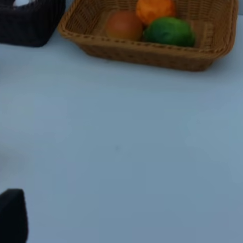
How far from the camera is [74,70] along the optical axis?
1.860 feet

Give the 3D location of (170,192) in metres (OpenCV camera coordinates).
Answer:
(0.066, 0.095, 0.408)

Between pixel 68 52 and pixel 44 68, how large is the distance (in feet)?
0.184

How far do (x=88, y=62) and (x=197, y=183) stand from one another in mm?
302

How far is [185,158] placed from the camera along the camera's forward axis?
43.7cm

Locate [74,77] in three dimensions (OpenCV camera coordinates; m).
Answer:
(-0.085, -0.079, 0.556)

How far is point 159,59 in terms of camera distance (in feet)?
1.725

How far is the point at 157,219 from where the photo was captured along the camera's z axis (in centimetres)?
38.9

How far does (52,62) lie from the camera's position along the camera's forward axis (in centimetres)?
58.5

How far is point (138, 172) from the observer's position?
430 millimetres

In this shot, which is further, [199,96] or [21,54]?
[21,54]

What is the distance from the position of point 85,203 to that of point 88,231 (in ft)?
0.120

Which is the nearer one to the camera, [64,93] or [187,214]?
[187,214]

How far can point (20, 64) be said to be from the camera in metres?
0.587

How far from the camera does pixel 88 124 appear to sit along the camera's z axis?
48.9cm

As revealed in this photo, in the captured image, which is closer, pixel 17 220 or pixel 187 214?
pixel 17 220

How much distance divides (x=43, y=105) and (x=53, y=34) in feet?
0.609
